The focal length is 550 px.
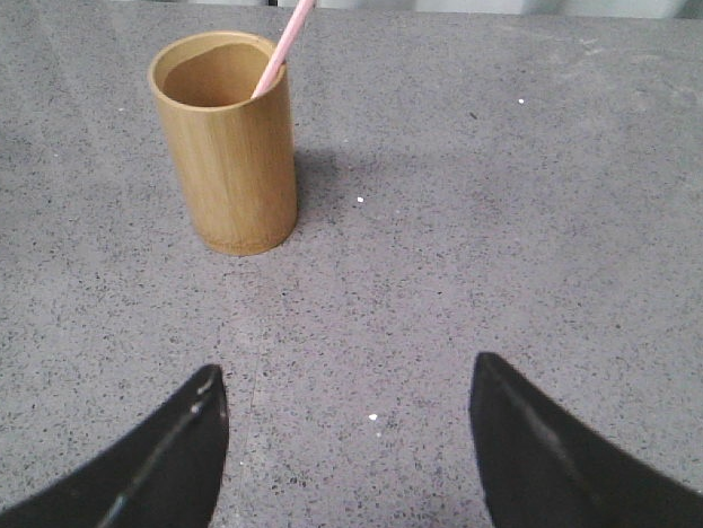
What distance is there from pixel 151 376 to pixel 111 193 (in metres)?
0.170

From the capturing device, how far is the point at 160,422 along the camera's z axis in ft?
0.290

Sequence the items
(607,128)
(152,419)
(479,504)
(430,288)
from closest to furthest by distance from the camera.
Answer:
(152,419), (479,504), (430,288), (607,128)

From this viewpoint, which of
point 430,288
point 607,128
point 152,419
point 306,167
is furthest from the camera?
point 607,128

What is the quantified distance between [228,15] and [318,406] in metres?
0.471

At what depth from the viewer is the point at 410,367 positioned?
0.351 metres

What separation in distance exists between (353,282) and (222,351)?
10.0cm

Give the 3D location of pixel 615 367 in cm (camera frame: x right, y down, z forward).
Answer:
(16.6, 6.5, 35.7)

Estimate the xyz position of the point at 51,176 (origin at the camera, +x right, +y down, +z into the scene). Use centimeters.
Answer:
(-24.1, -7.0, 44.5)

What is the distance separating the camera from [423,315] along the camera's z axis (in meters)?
0.376

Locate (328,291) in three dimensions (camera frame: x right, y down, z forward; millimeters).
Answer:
(-16, 19, 385)

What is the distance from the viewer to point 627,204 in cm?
44.8

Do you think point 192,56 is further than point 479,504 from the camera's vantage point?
Yes

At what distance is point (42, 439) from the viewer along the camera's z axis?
1.035ft

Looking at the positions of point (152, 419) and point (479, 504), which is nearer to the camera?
point (152, 419)

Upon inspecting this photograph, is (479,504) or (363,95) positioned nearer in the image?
(479,504)

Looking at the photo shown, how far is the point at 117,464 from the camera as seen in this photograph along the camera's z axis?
3.04 inches

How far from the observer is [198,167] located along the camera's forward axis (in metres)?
0.331

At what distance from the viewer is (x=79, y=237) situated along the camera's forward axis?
407 mm

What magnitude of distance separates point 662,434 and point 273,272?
26.1 centimetres

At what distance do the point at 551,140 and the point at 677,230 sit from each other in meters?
0.128

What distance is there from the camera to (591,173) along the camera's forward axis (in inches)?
18.55

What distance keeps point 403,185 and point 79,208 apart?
0.831 ft
